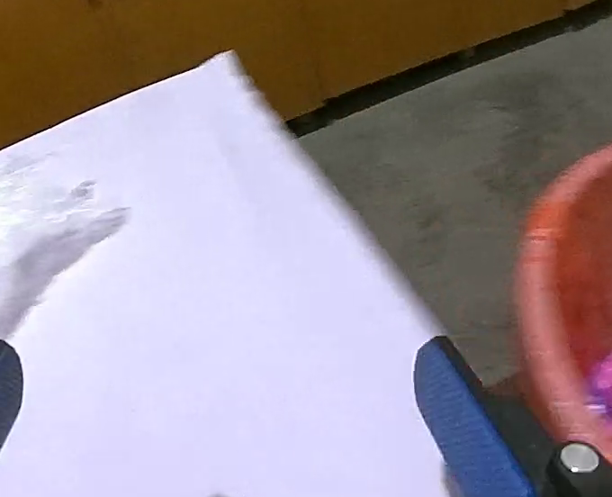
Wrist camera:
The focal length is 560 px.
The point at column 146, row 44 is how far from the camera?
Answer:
It's 0.974 m away.
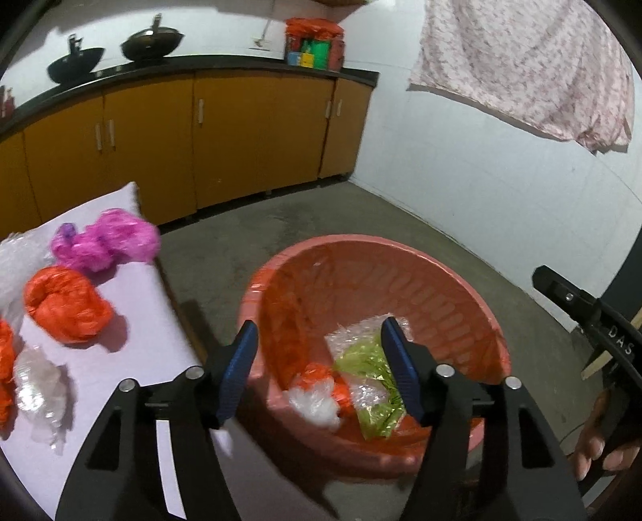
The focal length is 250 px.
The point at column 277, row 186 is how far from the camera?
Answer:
It's 1.297 m away.
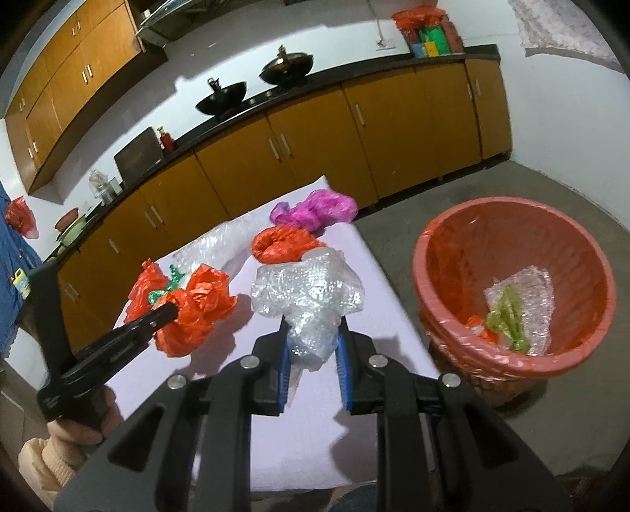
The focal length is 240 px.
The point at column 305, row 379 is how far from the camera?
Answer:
It's 0.194 m away.
